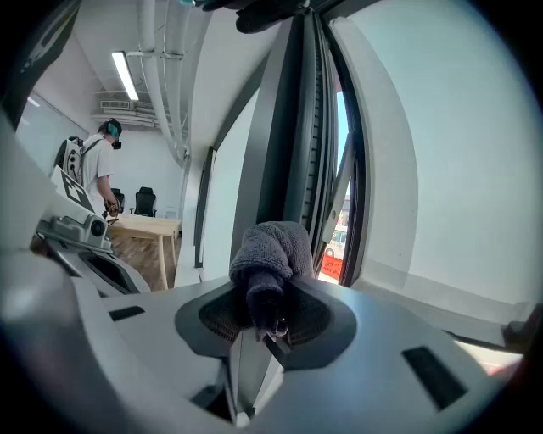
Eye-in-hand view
<question>Is pixel [285, 197] less than 7cm from the camera? Yes or no?</question>
<answer>no</answer>
<question>Is pixel [277, 164] less than 30cm from the camera? Yes or no?</question>
<answer>yes</answer>
<question>Is pixel [191, 277] less than 320cm from the camera? Yes or no?</question>
<answer>yes</answer>
<question>Is pixel [210, 136] less than 270cm from the camera? Yes or no?</question>
<answer>yes</answer>
